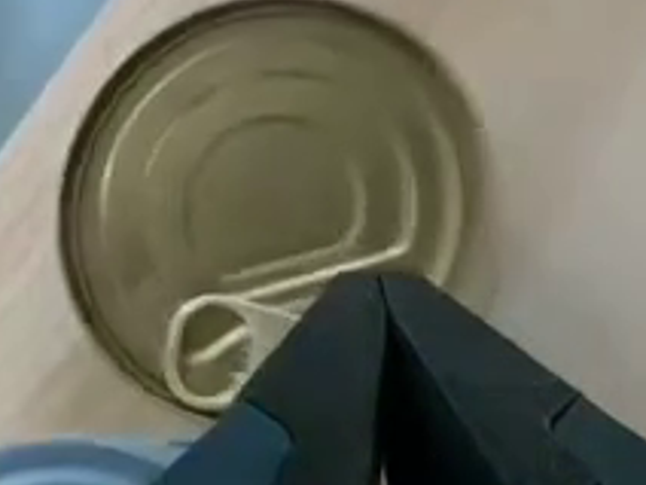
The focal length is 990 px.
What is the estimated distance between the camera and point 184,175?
7.67 inches

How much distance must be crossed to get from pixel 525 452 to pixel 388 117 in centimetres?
12.9

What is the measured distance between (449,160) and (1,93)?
1291 millimetres

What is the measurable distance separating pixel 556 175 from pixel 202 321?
0.346ft

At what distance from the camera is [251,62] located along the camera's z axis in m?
0.196

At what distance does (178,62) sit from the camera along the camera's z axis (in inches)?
7.78

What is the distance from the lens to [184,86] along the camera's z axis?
0.197 metres

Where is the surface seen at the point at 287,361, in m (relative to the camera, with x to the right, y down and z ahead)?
(-0.003, 0.010, 0.082)

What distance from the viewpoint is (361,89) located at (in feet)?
0.632

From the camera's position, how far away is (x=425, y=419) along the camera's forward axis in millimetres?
83

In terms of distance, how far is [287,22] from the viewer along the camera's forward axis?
0.196 m

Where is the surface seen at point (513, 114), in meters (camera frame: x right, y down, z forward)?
(0.049, -0.033, 0.252)

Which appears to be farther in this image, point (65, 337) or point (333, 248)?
point (65, 337)

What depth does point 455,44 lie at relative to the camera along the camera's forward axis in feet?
0.843

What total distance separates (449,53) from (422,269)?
90 mm

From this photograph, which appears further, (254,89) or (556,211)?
(556,211)

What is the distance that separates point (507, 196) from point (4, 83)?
4.099 ft

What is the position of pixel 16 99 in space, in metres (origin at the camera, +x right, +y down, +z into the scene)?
(-0.433, -0.203, 1.368)

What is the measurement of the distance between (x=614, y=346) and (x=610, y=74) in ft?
0.224

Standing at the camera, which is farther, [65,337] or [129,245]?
[65,337]

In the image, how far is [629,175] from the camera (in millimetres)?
247
